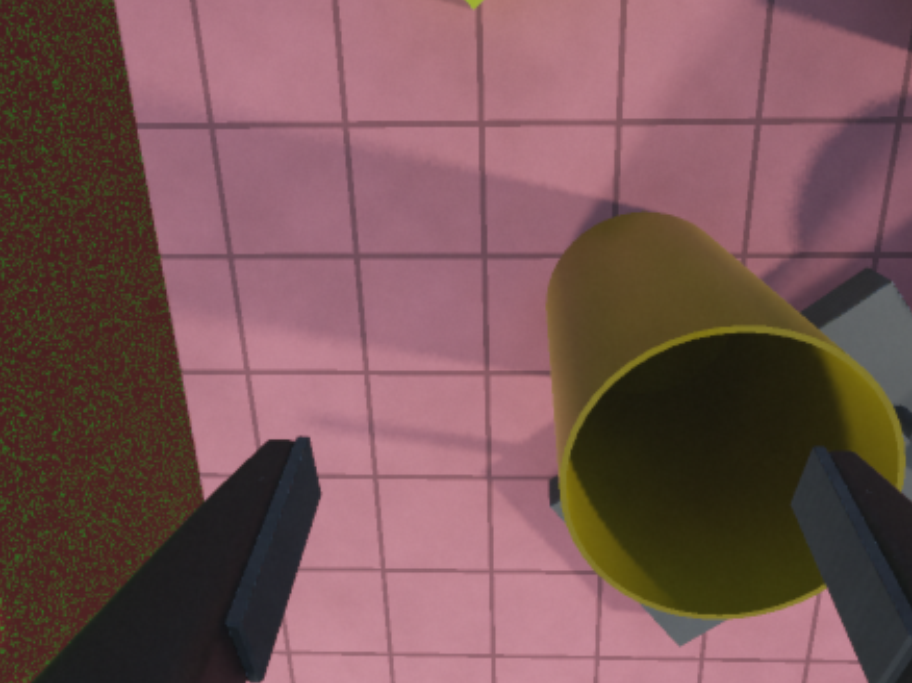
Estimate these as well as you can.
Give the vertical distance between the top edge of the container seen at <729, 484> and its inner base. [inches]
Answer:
5.0 inches
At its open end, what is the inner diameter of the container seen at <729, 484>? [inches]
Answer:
3.2 inches
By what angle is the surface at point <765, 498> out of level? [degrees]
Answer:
90 degrees
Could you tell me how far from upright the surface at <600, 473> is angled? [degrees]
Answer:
0 degrees
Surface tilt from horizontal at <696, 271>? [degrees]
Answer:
90 degrees
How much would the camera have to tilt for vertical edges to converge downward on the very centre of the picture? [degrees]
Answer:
24 degrees
